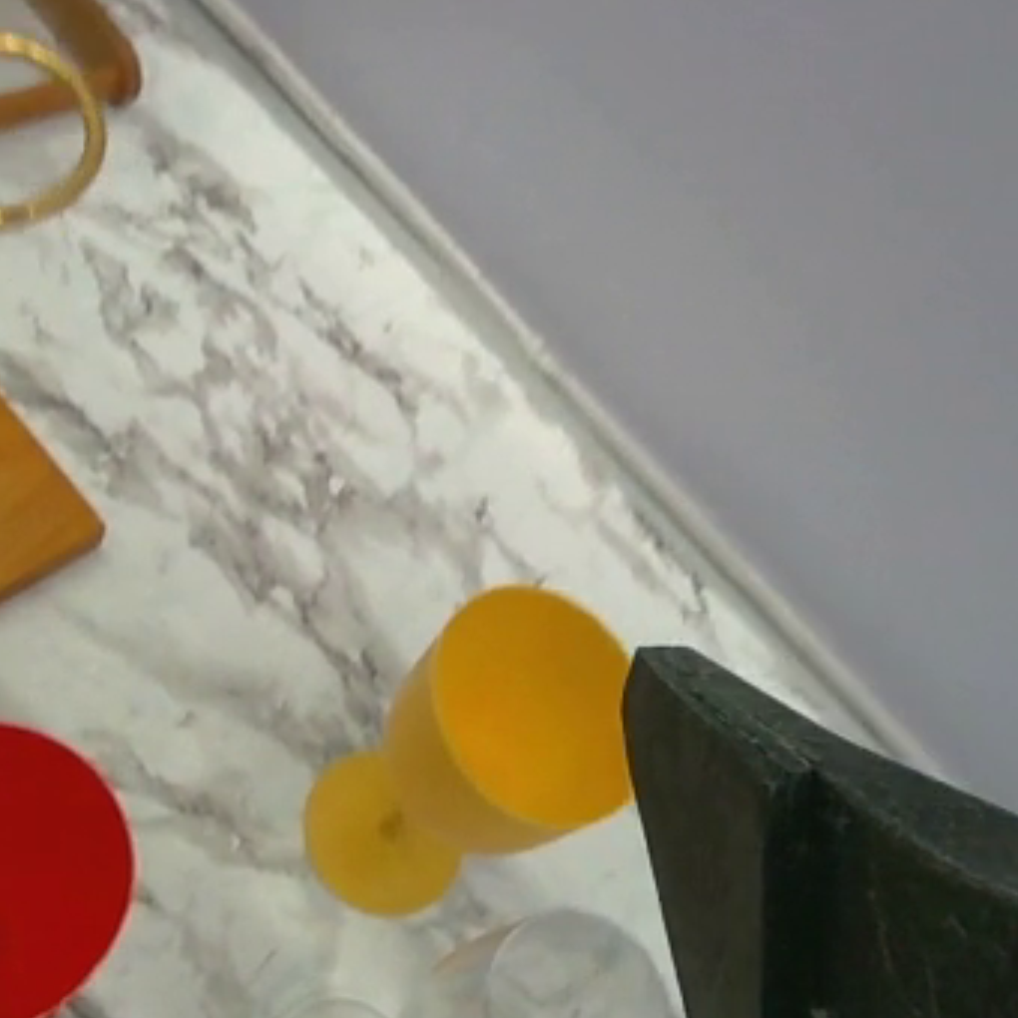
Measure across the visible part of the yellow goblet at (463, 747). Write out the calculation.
True size ≈ 7.3 cm
Edge pixels: (420, 659), (516, 852)
Size in the image = √((516 - 420)² + (852 - 659)²) = 216 px
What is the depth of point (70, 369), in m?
0.597
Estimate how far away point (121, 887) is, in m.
0.325
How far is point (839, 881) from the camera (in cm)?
8.8
